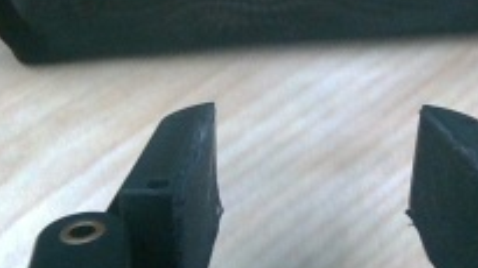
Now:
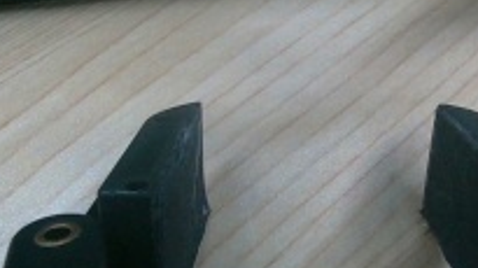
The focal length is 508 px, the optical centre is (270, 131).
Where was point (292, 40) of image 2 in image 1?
[330, 93]
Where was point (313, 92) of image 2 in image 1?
[345, 133]
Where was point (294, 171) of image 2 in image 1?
[330, 193]
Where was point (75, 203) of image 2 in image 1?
hidden
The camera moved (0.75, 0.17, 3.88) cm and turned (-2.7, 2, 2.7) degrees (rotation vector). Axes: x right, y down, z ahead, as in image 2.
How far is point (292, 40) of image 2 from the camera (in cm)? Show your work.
Match in image 1: (330, 93)
Lens distortion: small
With the camera's turn undone = (330, 93) rotated by (2.7, -2, -2.7) degrees = (310, 67)
Shift in y = 67 - 40 = 27 px
Pixels from centre = 67 - 131 = -64 px
Depth = (focal length * move down - pixels from centre * move ahead) / shift = (508 * 0.17 - (-64) * 3.88) / 27 = (86.36 - (-248.32)) / 27 = 334.68 / 27 = 12.4 cm
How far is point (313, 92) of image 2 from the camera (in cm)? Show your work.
Match in image 1: (345, 133)
Lens distortion: small
With the camera's turn undone = (345, 133) rotated by (2.7, -2, -2.7) degrees = (326, 106)
Shift in y = 106 - 92 = 14 px
Pixels from centre = 106 - 131 = -25 px
Depth = (focal length * move down - pixels from centre * move ahead) / shift = (508 * 0.17 - (-25) * 3.88) / 14 = (86.36 - (-97)) / 14 = 183.36 / 14 = 13.1 cm
